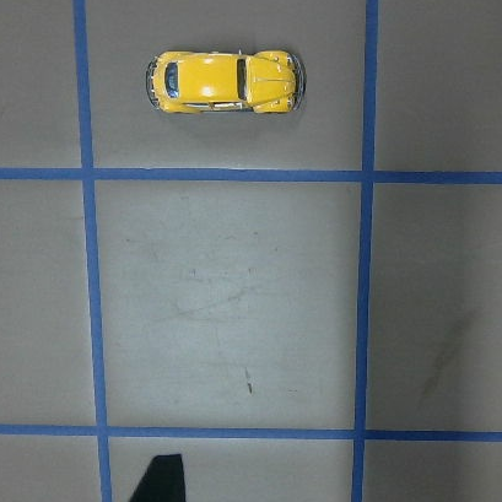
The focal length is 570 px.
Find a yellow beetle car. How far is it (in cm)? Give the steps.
Location: (185, 81)
Endpoints: (146, 83), (303, 81)
Apparent size = sqrt((303 - 146)**2 + (83 - 81)**2) = 157 px
True size ~ 12.7 cm
Depth = focal length * true size / apparent size = 570 * 12.7 / 157 = 46.1 cm
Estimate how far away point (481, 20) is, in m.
0.463
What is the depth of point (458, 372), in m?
0.520
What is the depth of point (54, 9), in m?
0.465
